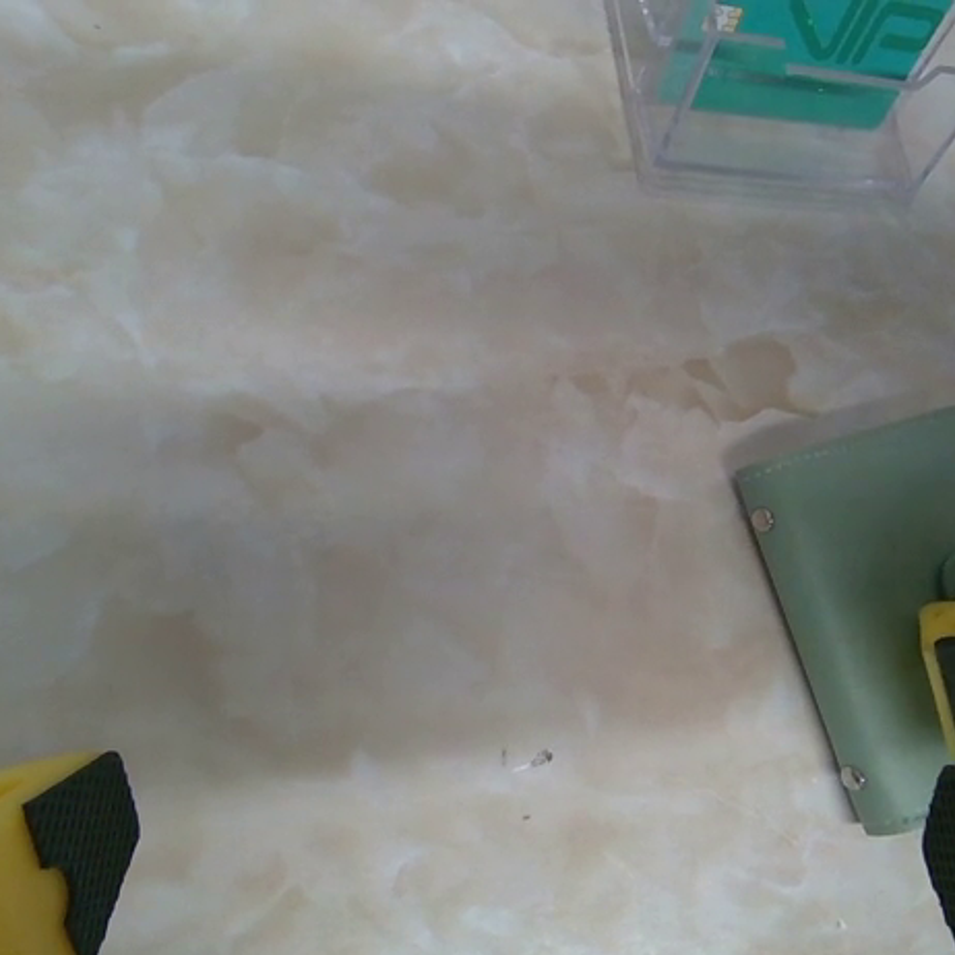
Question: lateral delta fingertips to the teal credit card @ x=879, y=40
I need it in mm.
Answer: 110 to the right

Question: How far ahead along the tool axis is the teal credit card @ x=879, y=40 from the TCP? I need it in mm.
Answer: 223

